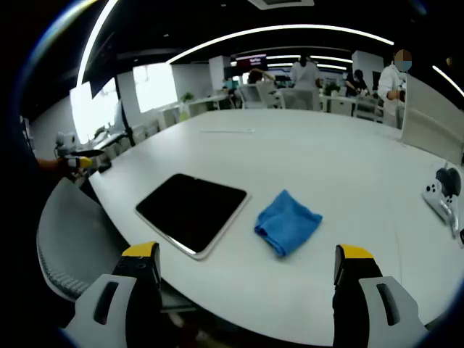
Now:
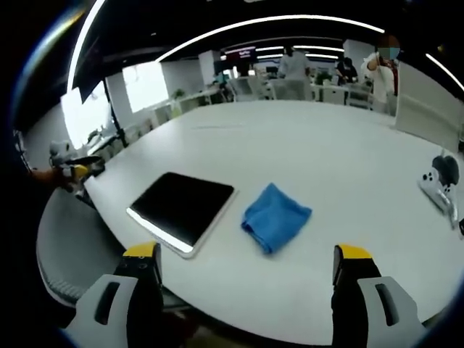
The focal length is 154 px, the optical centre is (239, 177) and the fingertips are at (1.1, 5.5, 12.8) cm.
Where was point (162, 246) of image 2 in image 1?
[169, 246]
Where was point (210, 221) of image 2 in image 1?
[223, 224]
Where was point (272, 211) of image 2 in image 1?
[285, 217]
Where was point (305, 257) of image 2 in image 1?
[315, 261]
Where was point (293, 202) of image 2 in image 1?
[306, 209]
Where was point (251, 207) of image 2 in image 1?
[265, 212]
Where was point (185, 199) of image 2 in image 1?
[196, 201]
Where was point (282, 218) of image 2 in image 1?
[295, 223]
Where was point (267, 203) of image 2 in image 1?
[280, 208]
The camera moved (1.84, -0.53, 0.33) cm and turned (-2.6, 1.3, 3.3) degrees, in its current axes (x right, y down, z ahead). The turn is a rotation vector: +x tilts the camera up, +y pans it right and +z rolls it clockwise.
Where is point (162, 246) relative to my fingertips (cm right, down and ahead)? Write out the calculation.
Match in image 1: (169, 246)
Lens distortion: too large to triangulate
Depth ≈ 21.3 cm
Right of the camera ≈ -12.7 cm
Down from the camera ≈ 11.4 cm
Offset = (right, down, depth) - fingertips = (-12.7, 11.4, 21.3) - (1.1, 5.5, 12.8) = (-13.8, 5.9, 8.5) cm
Between the fingers? no
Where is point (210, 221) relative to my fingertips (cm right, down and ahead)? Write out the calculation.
Match in image 1: (223, 224)
Lens distortion: too large to triangulate
Depth ≈ 23.7 cm
Right of the camera ≈ -4.6 cm
Down from the camera ≈ 7.1 cm
Offset = (right, down, depth) - fingertips = (-4.6, 7.1, 23.7) - (1.1, 5.5, 12.8) = (-5.7, 1.6, 10.9) cm
Between the fingers? no
